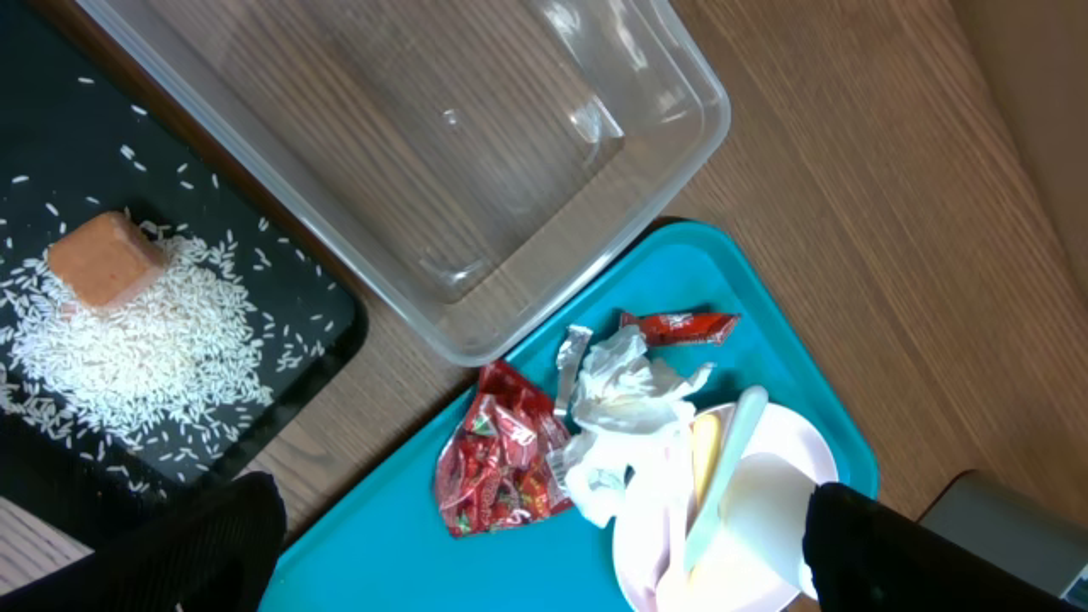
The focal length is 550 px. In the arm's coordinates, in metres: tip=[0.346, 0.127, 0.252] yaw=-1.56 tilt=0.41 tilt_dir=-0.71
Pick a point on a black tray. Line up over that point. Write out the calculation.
Black tray: at (70, 119)
Where the gripper would land: (444, 327)
Gap right in the picture ≈ -0.176 m
Gap up in the picture ≈ 0.099 m
Picture right, in the arm's axes = (cos(yaw), sin(yaw)) = (cos(-1.56), sin(-1.56)) = (0.011, -1.000)
Picture up, in the arm's axes = (-sin(yaw), cos(yaw)) = (1.000, 0.011)
Move = gap right × picture right + gap up × picture up = -0.176 × (0.011, -1.000) + 0.099 × (1.000, 0.011) = (0.097, 0.177) m
Goal = tip + move = (0.346, 0.127) + (0.097, 0.177) = (0.443, 0.304) m
Length of the move = √(0.097² + 0.177²) = 0.202 m
Lined up before moving (within 0.02 m)? 0.202 ≥ 0.02, so no
